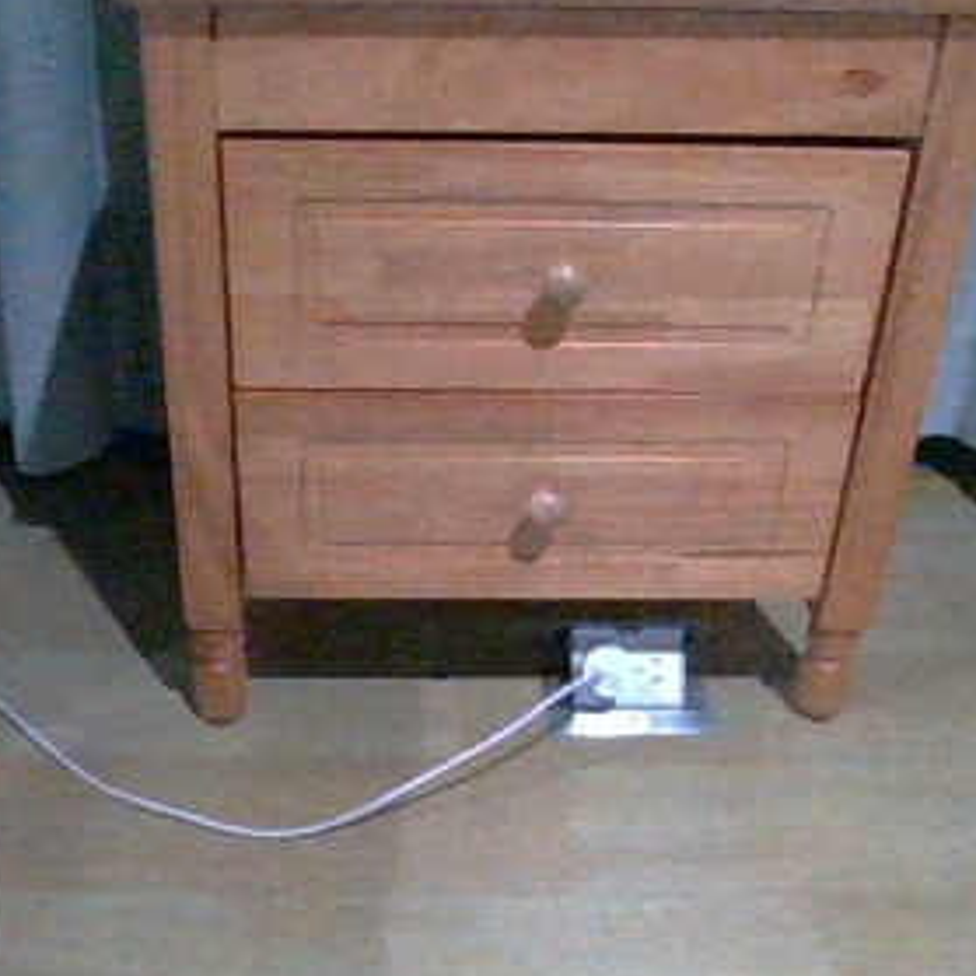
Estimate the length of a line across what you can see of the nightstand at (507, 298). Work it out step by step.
Actual span ≈ 43.8 cm
Endpoints: (162, 302), (949, 293)
Span in the image = √((949 - 162)² + (302 - 293)²) = 787 px
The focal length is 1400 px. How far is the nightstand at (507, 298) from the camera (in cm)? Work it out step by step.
Distance from the camera = focal length × actual span / span in the image = 1400 × 43.8 / 787 = 77.9 cm
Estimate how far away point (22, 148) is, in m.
1.06
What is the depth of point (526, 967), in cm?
77.3
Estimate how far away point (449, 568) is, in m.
0.86
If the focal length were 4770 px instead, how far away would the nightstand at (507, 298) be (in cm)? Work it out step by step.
Distance from the camera = focal length × actual span / span in the image = 4770 × 43.8 / 787 = 265.5 cm
